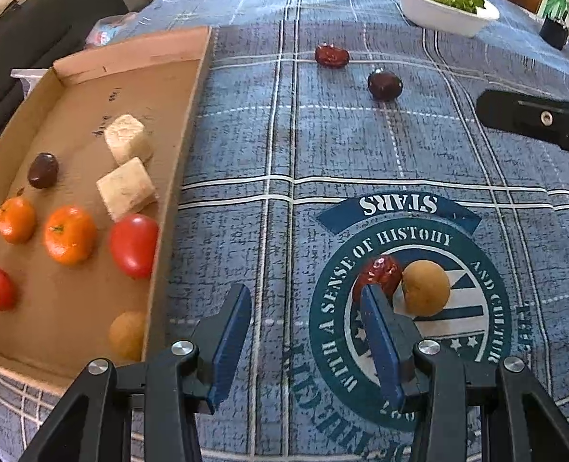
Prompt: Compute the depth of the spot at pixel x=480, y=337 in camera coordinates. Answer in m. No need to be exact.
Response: Depth: 0.13 meters.

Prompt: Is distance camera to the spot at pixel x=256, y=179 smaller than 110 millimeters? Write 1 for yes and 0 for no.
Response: 0

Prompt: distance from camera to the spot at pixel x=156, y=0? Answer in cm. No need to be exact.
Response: The camera is 36 centimeters from the spot at pixel x=156, y=0.

